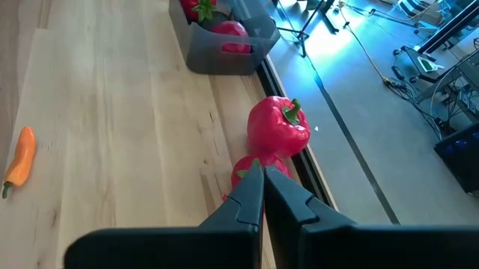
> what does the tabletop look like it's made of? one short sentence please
it looks like it's made of light-colored wood.
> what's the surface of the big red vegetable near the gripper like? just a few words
smooth and shiny
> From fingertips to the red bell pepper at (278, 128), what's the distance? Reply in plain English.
Something like 17.3 centimeters.
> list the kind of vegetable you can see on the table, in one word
peppers
